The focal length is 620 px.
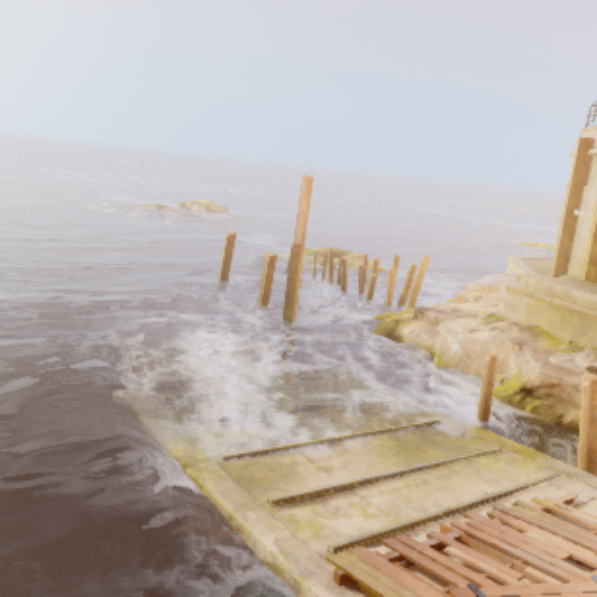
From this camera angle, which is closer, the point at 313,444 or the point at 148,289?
the point at 313,444

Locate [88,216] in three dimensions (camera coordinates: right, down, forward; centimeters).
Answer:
(-1828, -715, 5194)

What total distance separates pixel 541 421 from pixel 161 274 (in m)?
21.2

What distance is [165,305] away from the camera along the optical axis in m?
25.9

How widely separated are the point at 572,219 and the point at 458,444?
13.3 metres

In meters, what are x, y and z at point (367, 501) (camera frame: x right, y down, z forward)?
(1.12, 3.42, 10.85)

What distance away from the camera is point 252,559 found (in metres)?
9.44

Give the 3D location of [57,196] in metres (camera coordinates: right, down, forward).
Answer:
(-26.38, -11.10, 65.04)

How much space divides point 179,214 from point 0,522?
147 feet

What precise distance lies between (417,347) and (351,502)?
10188mm

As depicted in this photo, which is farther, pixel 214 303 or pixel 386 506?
pixel 214 303

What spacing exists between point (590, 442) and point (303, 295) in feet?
63.1

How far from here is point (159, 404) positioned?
1423 cm

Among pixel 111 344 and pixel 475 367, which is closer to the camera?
pixel 475 367

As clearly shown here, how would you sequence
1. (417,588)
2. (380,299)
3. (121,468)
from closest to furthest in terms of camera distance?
1. (417,588)
2. (121,468)
3. (380,299)

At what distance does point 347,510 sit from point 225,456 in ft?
8.38

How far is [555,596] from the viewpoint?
313 inches

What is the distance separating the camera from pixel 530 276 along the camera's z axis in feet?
64.7

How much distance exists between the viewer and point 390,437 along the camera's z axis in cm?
1369

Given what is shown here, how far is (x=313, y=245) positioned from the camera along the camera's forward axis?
50.2 meters

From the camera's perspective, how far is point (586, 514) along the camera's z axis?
10605 mm

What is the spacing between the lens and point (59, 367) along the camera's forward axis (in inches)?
692

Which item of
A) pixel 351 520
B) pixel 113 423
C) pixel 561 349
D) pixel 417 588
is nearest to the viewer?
pixel 417 588
